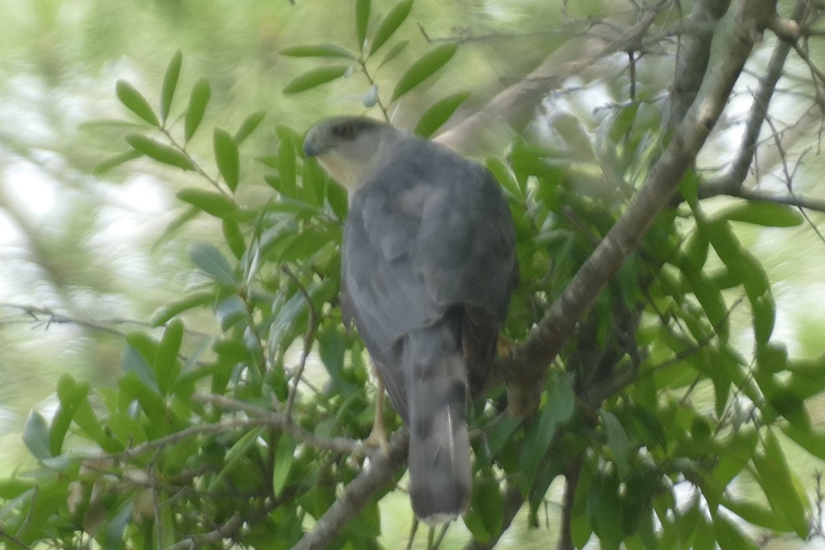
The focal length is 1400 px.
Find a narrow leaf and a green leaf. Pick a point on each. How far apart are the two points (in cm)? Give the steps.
Narrow leaf: pixel (779, 484), depth ≈ 128.5 cm
Green leaf: pixel (545, 427), depth ≈ 125.1 cm
Gap across the image ≈ 22.5 cm
Depth gap = 128.5 - 125.1 = 3.4 cm
Total distance = sqrt(gap across the image^2 + depth gap^2) = sqrt(22.5^2 + 3.4^2) = 22.8 cm
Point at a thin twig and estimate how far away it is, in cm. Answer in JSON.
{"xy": [306, 338], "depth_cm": 130.6}
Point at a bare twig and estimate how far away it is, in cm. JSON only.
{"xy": [243, 424], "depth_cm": 127.9}
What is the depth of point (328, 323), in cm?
146.6
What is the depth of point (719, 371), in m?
1.299
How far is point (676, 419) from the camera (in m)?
1.367
